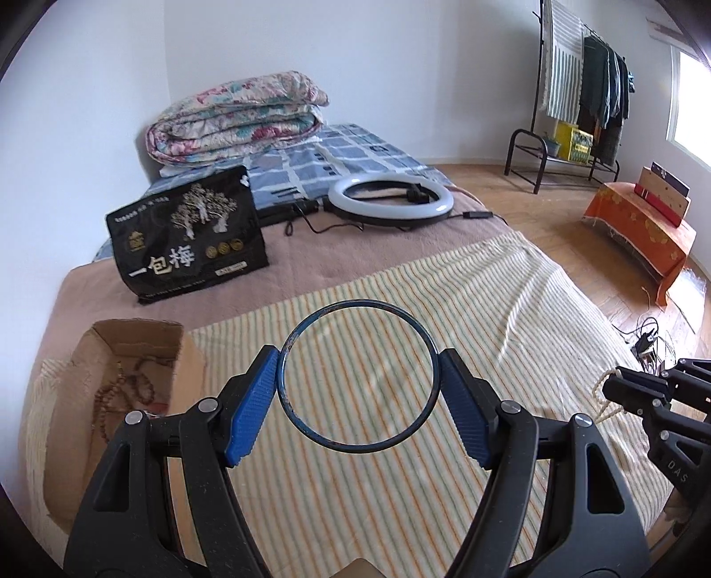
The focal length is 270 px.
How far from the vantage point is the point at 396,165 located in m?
0.793

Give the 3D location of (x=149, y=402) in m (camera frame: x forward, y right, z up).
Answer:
(0.212, -0.227, -0.134)

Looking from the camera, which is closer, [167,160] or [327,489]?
[327,489]

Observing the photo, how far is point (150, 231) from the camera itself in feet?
0.989

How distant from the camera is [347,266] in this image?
15.58 inches

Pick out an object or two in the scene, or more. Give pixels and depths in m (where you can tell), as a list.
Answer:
- orange-covered bench (640, 227)
- ring light (391, 198)
- thin dark-blue bangle (311, 434)
- clothes rack (541, 154): 1.377 m
- striped blanket (467, 285): 0.347 m
- open cardboard box (107, 356)

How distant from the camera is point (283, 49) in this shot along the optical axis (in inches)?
40.31

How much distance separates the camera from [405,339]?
11.46 inches

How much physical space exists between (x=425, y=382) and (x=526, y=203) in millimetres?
1536

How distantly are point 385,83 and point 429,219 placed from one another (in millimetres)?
1356

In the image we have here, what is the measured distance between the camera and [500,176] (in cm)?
165.7

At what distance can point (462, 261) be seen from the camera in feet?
1.281

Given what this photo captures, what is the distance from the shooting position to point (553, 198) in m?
1.442

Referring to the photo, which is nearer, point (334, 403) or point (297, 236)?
point (334, 403)

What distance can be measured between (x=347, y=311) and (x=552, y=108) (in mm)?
1962

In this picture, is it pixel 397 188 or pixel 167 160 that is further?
pixel 167 160

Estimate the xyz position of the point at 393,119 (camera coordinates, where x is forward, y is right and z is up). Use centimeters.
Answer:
(147.9, 23.1, 99.2)

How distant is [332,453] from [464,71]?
6.649 feet
